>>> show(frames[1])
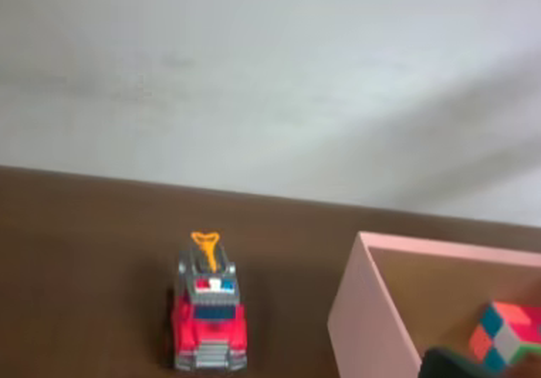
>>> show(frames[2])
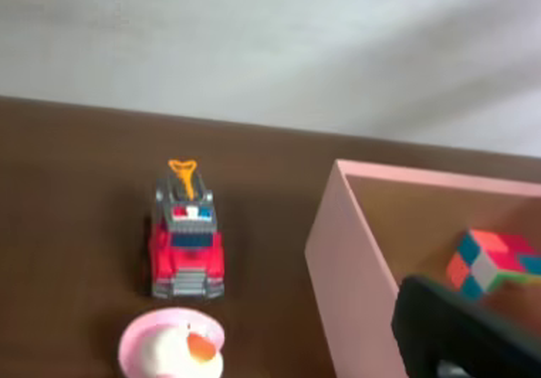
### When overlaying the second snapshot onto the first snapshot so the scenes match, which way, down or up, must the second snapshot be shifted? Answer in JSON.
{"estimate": "down"}

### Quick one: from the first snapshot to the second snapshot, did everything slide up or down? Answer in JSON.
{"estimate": "up"}

